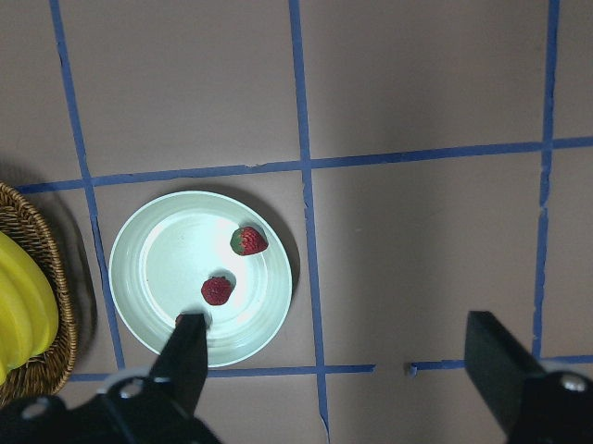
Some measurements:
Q: Q: lateral offset of the strawberry seen at (247, 242) from the end effector's fingertips. A rough figure will do.
A: 0.07 meters left
Q: Distance between end-effector fingertips and the plate seen at (171, 245)? A rough figure will do.
A: 0.35 meters
Q: What's the depth of the strawberry seen at (247, 242) in this frame? A rough figure will do.
A: 0.44 meters
